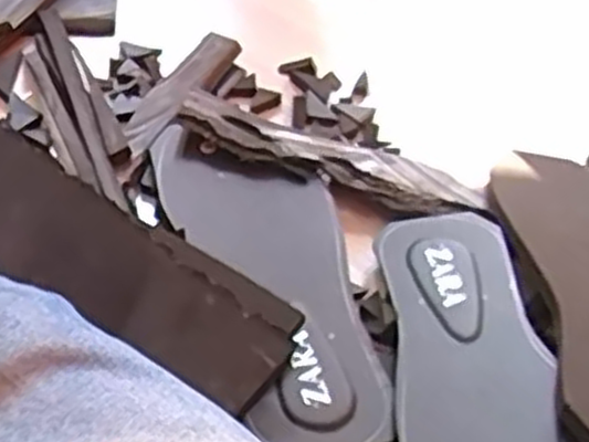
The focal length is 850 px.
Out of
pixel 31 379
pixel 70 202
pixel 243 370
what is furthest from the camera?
pixel 70 202

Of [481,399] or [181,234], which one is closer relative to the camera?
[481,399]

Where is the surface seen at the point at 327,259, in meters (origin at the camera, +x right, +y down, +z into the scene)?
(0.019, 0.023, 0.514)

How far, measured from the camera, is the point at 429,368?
17.91 inches

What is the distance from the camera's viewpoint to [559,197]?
572 millimetres

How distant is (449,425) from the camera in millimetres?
430

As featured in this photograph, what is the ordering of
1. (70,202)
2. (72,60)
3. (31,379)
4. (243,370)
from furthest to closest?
(72,60) > (70,202) > (243,370) > (31,379)

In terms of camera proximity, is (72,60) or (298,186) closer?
(298,186)

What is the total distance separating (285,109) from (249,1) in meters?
0.153

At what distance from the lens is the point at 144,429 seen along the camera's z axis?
0.312 m

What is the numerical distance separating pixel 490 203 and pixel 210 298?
0.675 feet

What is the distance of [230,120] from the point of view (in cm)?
55.1

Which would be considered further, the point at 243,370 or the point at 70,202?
the point at 70,202

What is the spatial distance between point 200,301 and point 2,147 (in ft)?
0.532

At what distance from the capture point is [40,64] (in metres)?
0.600

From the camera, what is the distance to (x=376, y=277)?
0.522 metres

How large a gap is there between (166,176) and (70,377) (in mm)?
238

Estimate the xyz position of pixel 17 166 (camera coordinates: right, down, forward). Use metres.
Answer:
(-0.164, -0.032, 0.493)

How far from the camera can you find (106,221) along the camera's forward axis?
467 mm

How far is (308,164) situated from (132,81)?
155 mm

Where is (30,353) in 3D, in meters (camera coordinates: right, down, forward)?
(-0.102, 0.051, 0.324)

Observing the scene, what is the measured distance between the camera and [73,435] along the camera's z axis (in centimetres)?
30.5

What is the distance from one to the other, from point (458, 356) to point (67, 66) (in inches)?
13.18
